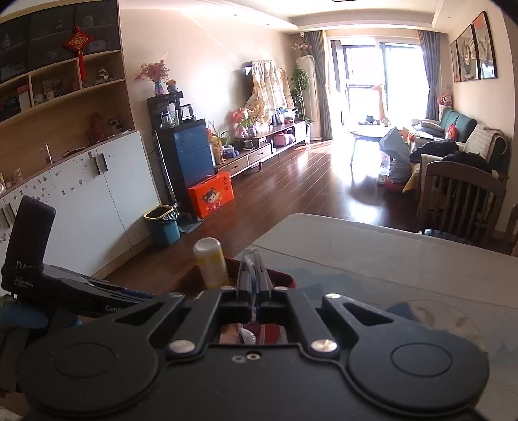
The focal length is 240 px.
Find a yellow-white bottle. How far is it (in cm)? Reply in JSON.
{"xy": [207, 249], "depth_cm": 37.7}
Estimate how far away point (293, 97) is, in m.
3.961
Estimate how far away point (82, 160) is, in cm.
138.2
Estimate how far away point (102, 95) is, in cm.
159.0
